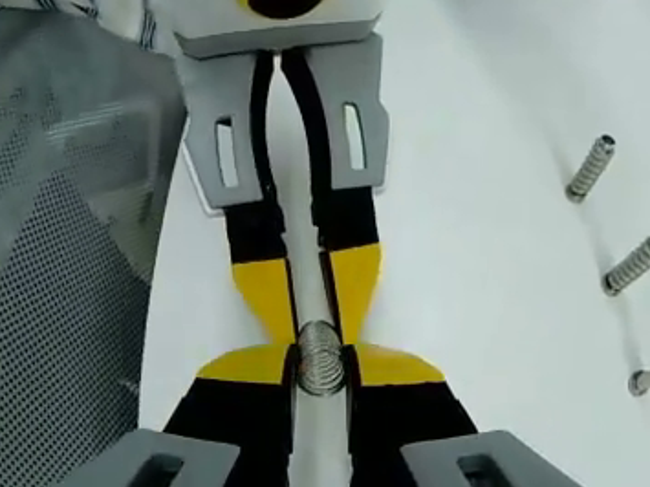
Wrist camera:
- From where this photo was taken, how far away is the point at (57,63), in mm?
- 230 millimetres.
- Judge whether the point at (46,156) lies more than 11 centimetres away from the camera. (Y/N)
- Y.
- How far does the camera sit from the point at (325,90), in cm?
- 14.2 centimetres.
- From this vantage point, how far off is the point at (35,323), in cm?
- 18.9 centimetres.
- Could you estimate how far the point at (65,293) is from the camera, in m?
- 0.216 metres.
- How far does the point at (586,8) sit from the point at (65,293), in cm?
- 66.4 centimetres.
